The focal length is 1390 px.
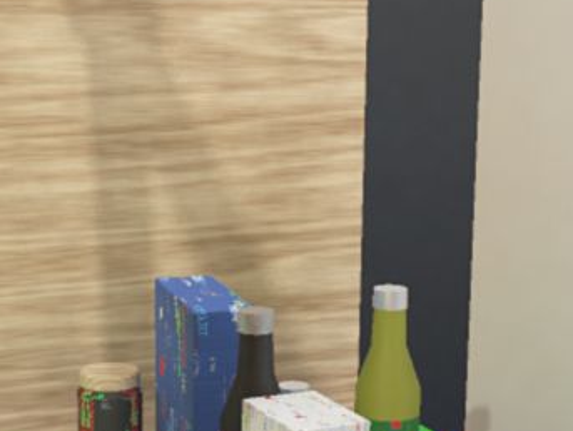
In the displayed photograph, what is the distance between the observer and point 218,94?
1652mm

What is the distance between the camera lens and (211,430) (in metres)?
1.24

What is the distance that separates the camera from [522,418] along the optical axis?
1571 millimetres

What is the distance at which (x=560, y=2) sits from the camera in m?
1.47

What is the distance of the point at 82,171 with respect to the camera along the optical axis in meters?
1.60
